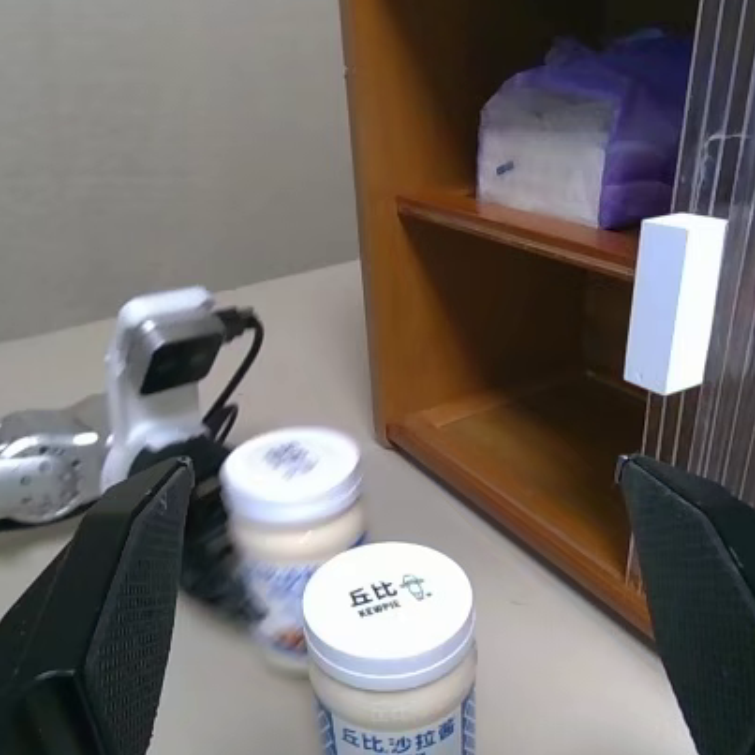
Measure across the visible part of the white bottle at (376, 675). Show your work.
Real span ≈ 5.2 cm
Edges: (310, 675), (474, 675)
Span in pixels = 474 - 310 = 164 px
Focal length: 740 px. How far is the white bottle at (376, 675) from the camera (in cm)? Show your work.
Depth = focal length × real span / span in pixels = 740 × 5.2 / 164 = 23.5 cm
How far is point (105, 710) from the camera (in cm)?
7.2
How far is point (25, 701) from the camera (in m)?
0.065
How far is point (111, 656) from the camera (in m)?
0.074
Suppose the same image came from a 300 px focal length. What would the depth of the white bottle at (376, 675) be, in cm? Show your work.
Depth = focal length × real span / span in pixels = 300 × 5.2 / 164 = 9.5 cm
